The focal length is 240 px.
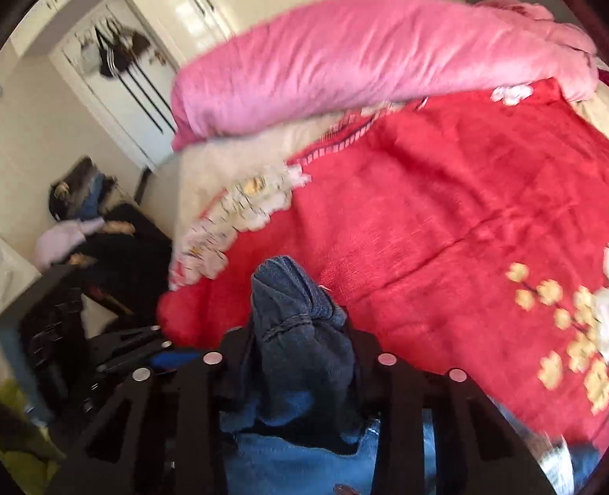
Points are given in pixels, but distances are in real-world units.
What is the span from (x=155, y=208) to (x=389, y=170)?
2077 millimetres

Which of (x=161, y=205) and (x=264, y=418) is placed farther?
(x=161, y=205)

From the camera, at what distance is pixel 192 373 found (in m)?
0.07

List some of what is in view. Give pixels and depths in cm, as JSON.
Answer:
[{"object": "fabric", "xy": [298, 341], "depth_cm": 9.1}]

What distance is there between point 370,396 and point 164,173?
2669 mm

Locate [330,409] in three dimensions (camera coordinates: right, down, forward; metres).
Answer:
(0.011, 0.066, 0.083)

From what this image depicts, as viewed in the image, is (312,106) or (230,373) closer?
(230,373)

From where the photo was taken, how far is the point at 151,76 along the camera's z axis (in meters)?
1.53

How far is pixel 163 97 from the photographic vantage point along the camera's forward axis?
1.74 m

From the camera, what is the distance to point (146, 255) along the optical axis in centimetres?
80.0

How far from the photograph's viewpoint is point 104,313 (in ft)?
2.09

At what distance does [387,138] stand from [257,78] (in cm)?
20.9

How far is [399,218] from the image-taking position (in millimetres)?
194

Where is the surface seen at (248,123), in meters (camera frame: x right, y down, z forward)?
(-0.092, -0.207, 0.360)

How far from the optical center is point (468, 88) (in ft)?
0.81

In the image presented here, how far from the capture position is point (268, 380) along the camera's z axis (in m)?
0.09

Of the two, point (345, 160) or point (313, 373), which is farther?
point (345, 160)

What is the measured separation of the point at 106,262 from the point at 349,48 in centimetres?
92.8
